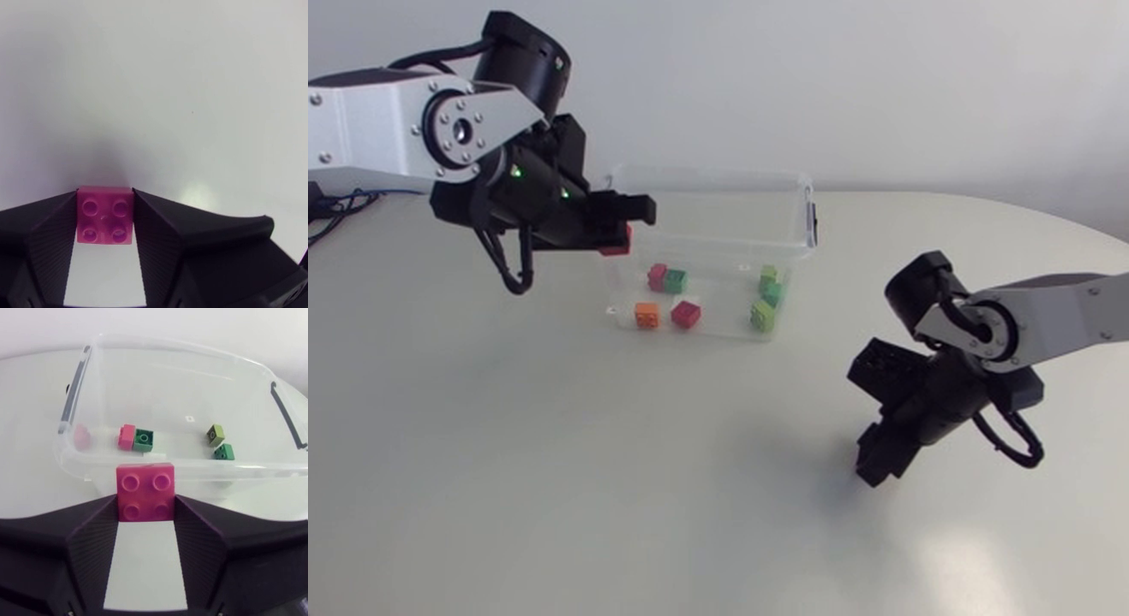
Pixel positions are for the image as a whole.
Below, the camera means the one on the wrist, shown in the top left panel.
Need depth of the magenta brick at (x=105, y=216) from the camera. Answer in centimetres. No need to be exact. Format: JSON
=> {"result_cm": 10}
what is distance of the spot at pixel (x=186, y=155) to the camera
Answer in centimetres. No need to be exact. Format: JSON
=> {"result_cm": 13}
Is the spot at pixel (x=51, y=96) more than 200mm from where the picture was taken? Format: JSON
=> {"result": false}
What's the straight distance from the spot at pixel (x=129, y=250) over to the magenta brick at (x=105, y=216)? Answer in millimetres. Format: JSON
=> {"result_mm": 39}
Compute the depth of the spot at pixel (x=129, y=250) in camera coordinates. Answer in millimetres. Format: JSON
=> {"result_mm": 121}
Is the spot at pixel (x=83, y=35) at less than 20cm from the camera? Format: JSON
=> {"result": true}
